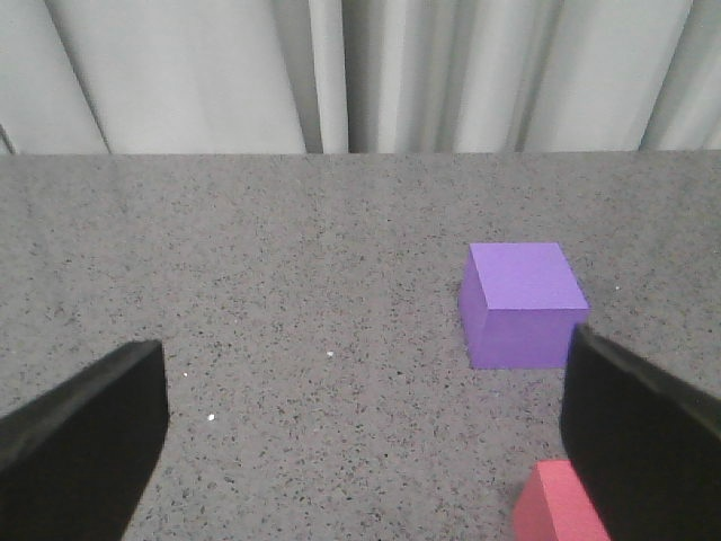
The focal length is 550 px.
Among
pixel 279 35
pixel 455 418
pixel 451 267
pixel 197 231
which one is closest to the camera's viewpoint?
pixel 455 418

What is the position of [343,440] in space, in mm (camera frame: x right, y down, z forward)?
(-11, 116, 330)

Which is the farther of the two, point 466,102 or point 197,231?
point 466,102

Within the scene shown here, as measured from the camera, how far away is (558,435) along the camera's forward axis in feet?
1.087

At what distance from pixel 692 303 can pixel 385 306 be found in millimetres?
230

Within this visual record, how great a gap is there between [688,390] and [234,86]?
50.5cm

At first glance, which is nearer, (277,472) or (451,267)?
(277,472)

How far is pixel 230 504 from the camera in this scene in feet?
0.988

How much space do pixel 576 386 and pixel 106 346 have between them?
0.354m

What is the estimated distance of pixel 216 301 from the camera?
1.354 feet

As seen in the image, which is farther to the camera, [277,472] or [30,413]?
[277,472]

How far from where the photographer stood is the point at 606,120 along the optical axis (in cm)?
56.7

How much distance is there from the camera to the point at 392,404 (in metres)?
0.348

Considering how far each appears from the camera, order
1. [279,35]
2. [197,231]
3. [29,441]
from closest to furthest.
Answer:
1. [29,441]
2. [197,231]
3. [279,35]

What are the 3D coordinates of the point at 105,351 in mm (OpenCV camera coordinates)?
(-173, 71, 377)

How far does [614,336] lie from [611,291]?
4.7 centimetres

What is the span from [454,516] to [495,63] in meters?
0.398

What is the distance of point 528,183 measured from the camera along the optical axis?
53.6cm

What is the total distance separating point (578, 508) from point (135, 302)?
319 millimetres

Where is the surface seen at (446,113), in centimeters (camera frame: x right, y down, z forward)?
(9.1, -14.2, 59.3)

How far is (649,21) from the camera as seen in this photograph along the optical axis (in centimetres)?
49.8

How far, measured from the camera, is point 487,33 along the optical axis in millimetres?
511

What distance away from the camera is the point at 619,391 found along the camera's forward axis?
0.088m
